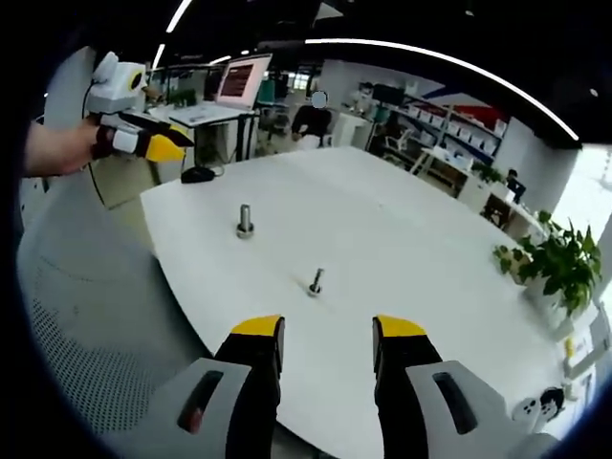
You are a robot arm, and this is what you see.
Of the spot at pixel <274, 202> and the spot at pixel <480, 207>, the camera is closer to the spot at pixel <274, 202>.
The spot at pixel <218, 156> is at a depth of 232 centimeters.
The spot at pixel <352, 220> has a depth from the camera of 52 centimeters.
In terms of distance to the camera, between the spot at pixel <202, 189> and the spot at pixel <426, 274> the larger belongs to the spot at pixel <202, 189>.
From the viewpoint of this photo, the spot at pixel <334, 233> is 46 centimeters away.
